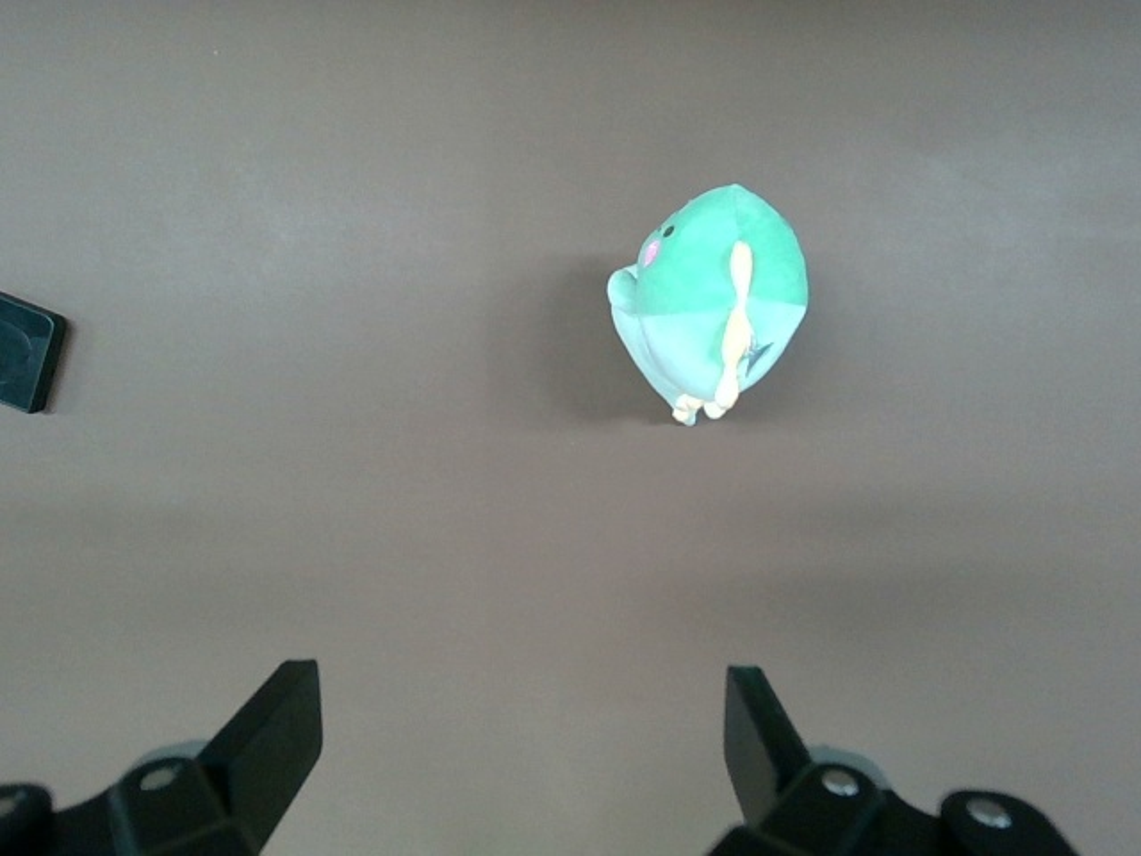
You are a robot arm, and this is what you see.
Question: The pale green soft toy at (710,304) width? Roughly is fine. Don't use digits.
Answer: eleven centimetres

Question: What's the z-distance of the pale green soft toy at (710,304) from the camera? Roughly is fine. Don't use digits.
Answer: thirty-nine centimetres

